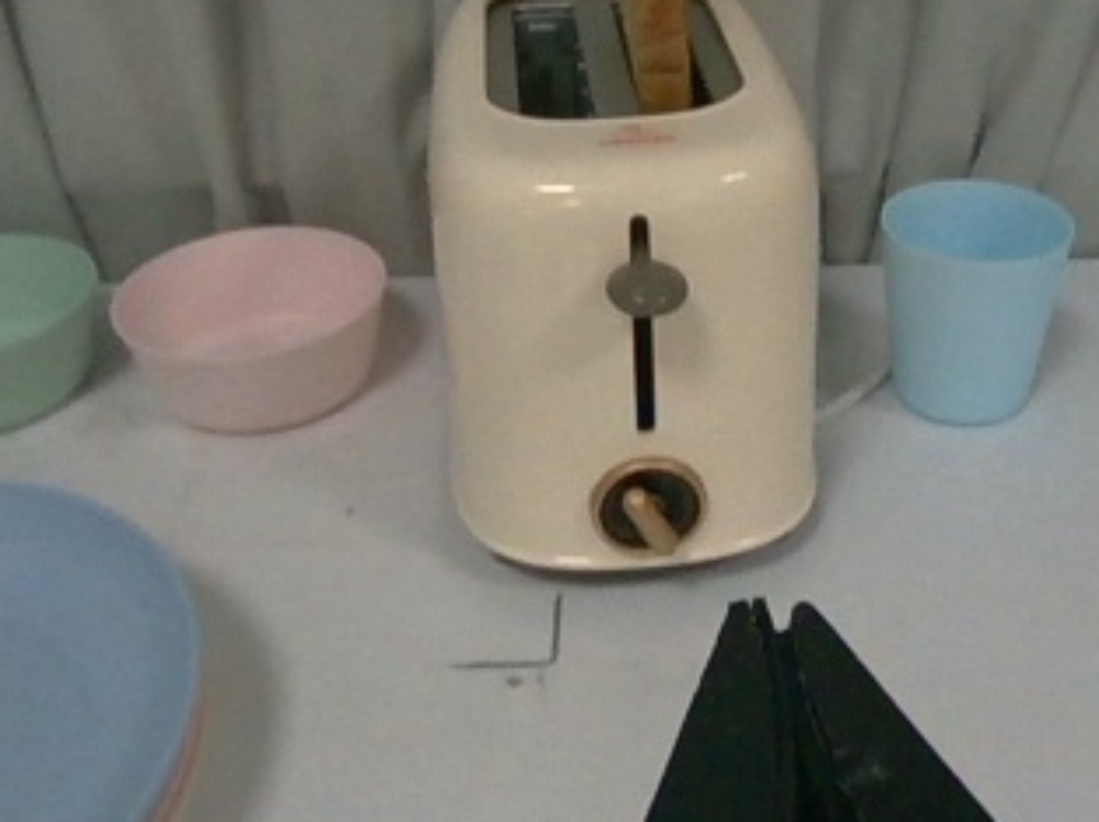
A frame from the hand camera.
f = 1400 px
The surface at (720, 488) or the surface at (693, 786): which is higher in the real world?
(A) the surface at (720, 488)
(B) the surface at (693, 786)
B
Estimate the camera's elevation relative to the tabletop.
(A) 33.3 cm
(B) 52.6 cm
A
